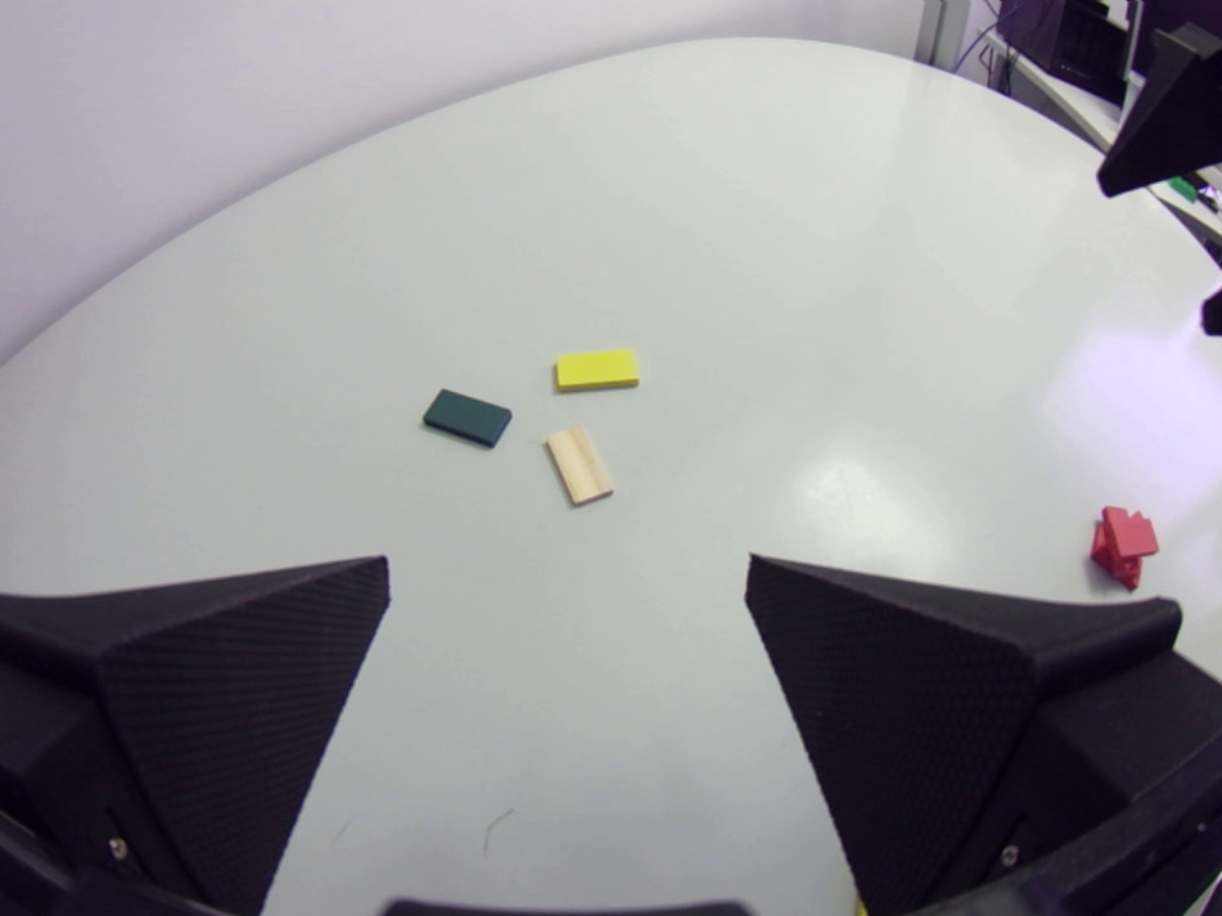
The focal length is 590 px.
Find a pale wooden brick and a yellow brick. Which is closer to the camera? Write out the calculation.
Pale wooden brick: at (580, 464), depth ~ 27.4 cm
Yellow brick: at (596, 370), depth ~ 30.6 cm
Comparison: 27.4 < 30.6
Closer to the camera: pale wooden brick
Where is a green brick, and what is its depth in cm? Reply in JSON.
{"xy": [469, 419], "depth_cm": 29.3}
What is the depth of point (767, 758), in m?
0.191
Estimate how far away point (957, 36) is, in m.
0.595
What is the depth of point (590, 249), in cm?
37.5
